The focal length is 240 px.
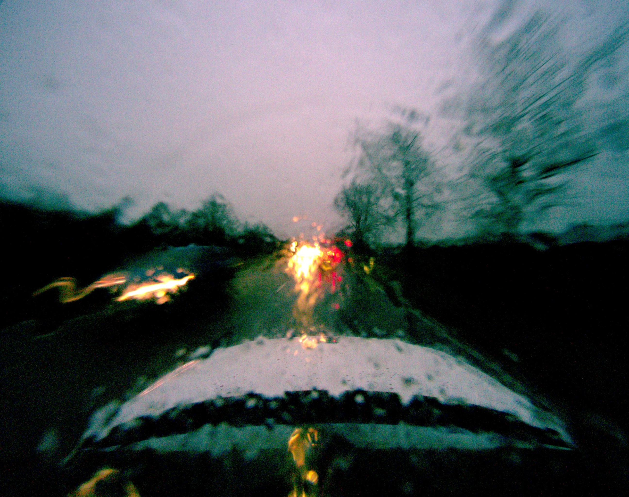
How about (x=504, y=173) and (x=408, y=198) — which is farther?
(x=408, y=198)

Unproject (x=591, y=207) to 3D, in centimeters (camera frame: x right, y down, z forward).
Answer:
(648, -93, 560)

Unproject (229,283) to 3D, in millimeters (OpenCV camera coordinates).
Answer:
(-2807, 1138, 7412)

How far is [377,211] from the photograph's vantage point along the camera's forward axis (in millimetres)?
28707

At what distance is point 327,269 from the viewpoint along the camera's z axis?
18.6 m

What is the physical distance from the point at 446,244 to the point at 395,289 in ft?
17.4

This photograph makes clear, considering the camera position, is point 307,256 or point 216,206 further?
point 307,256

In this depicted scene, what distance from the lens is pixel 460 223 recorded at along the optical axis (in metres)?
11.0

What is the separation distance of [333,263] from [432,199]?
336 inches

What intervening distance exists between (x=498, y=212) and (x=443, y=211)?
3601 millimetres

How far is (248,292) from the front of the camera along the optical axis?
836 cm

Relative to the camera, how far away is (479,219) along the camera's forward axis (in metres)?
9.44

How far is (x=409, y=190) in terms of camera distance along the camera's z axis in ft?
45.1

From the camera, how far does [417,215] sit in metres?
13.2

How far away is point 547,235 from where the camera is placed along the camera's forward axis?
720cm

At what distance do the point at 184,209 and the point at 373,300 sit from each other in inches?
692

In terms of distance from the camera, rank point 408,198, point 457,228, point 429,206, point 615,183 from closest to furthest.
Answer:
point 615,183 → point 457,228 → point 429,206 → point 408,198

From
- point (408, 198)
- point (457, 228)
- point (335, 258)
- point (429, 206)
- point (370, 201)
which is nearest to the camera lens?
point (457, 228)

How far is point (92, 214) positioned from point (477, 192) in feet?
59.4

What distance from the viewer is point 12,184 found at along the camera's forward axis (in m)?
8.30

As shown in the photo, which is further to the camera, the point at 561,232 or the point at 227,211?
the point at 227,211

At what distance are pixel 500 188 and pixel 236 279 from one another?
10.6 metres

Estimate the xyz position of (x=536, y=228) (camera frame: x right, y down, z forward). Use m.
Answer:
(6.99, -0.57, 7.54)
